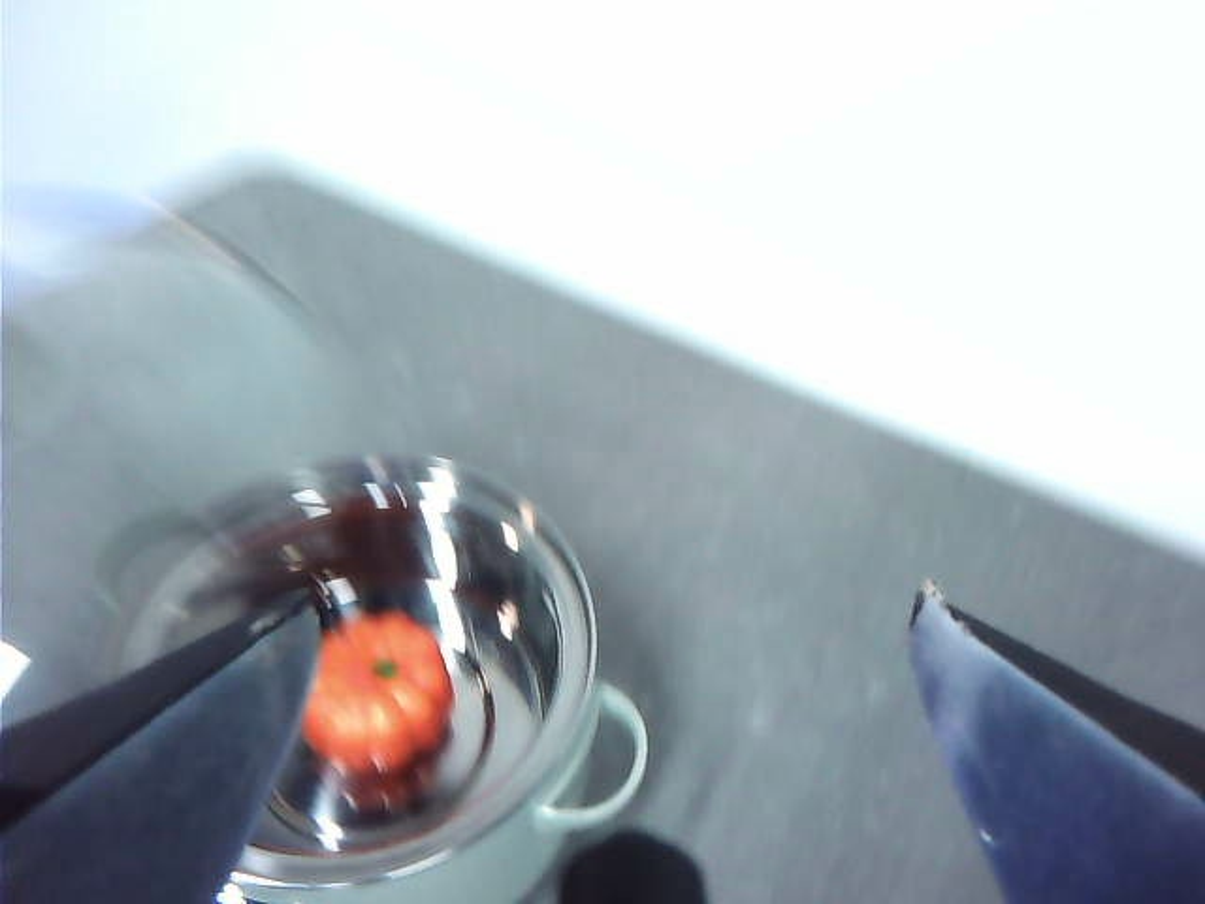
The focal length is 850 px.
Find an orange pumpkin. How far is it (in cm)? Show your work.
Position in the image: (381, 701)
Opposite edges: (361, 772), (402, 615)
Span in pixels = sqrt((402 - 361)^2 + (772 - 615)^2) = 162 px
True span: about 8.2 cm
Distance from the camera = focal length * true span / span in pixels = 850 * 8.2 / 162 = 43.0 cm
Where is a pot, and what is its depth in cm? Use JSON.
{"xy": [573, 799], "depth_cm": 40.9}
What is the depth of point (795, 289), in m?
0.753
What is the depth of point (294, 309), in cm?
80.9
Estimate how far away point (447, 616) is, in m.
0.525
